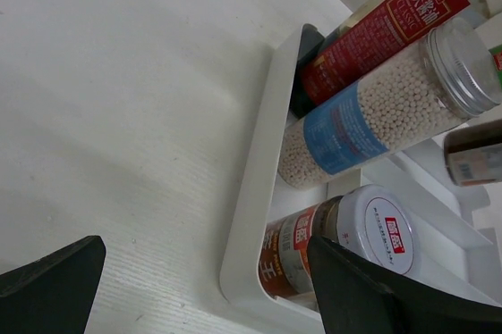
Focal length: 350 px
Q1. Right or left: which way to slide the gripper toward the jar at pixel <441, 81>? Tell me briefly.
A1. To bring the tool in line with the jar at pixel <441, 81>, nudge it right.

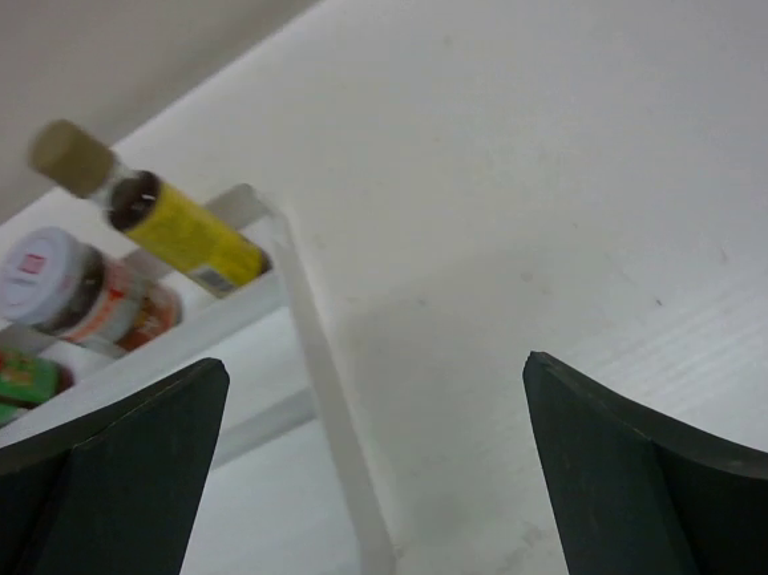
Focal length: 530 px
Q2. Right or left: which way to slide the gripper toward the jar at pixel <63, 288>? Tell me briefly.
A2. To bring the tool in line with the jar at pixel <63, 288>, nudge it left.

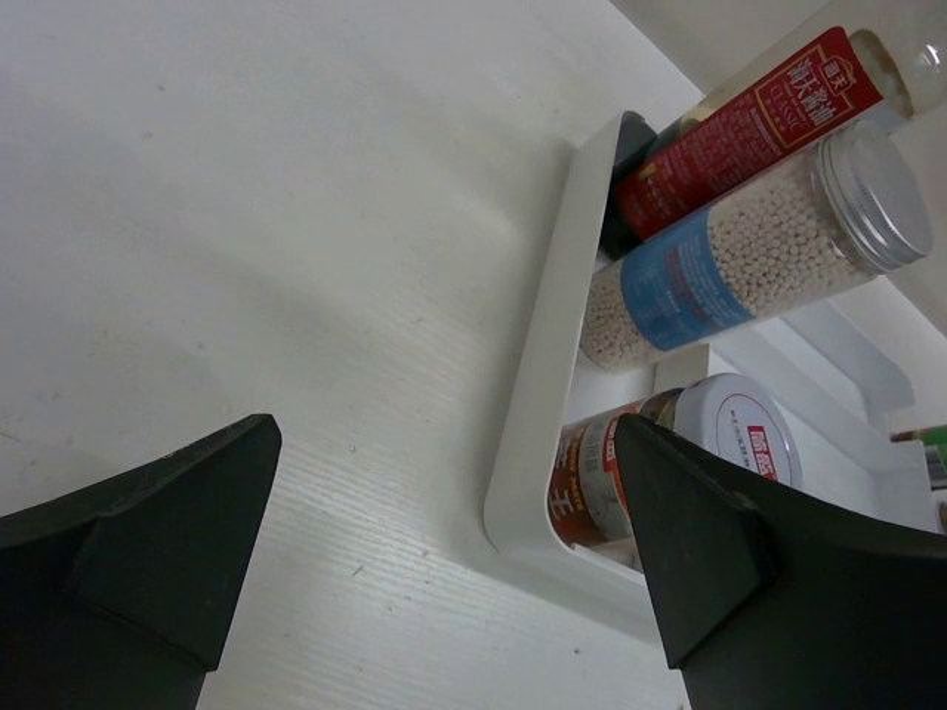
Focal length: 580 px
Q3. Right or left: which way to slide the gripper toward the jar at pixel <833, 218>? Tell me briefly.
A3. To bring the tool in line with the jar at pixel <833, 218>, nudge it right.

